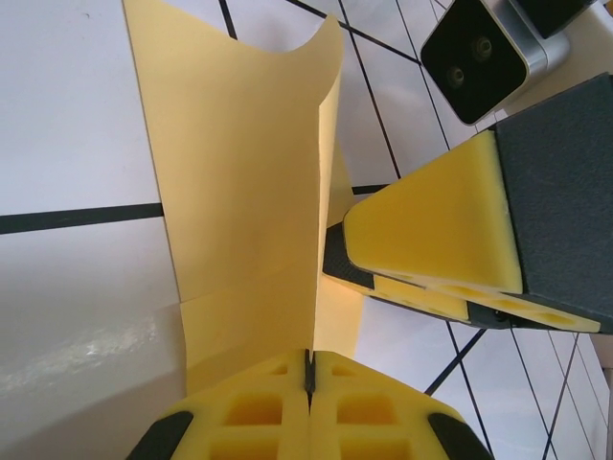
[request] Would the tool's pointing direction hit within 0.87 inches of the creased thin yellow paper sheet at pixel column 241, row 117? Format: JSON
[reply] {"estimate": false}
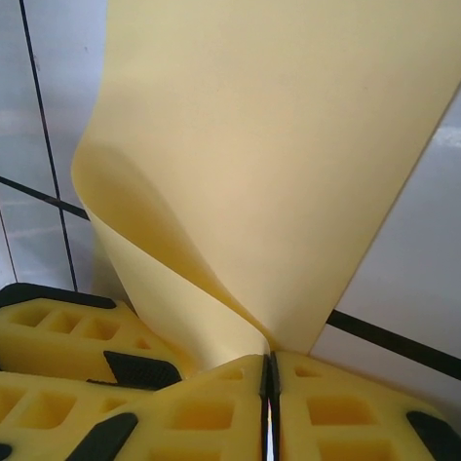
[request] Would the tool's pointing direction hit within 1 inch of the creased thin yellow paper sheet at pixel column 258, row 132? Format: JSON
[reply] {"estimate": false}
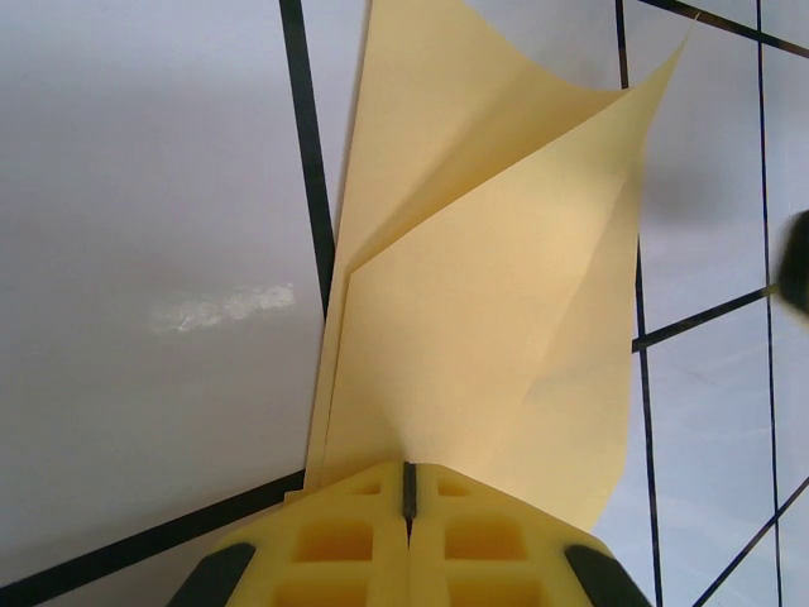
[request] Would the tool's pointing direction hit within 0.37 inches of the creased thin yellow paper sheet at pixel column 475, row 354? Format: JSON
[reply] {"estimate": false}
